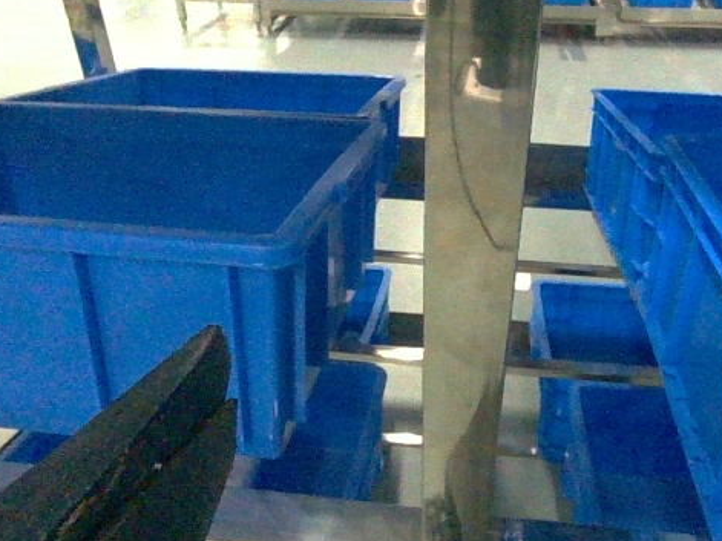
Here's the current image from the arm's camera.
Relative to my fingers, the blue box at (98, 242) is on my left.
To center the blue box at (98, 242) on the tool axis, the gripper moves 0.205 m left and 0.140 m down.
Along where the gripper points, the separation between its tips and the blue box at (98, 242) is 0.225 m.
